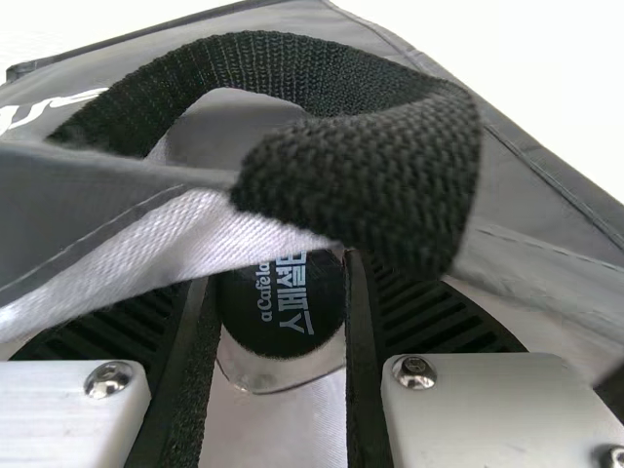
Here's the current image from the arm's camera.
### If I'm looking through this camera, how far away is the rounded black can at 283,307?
10.9 cm

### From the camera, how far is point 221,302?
10.9 cm

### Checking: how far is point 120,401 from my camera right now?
5.9 cm

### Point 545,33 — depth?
28.5 cm

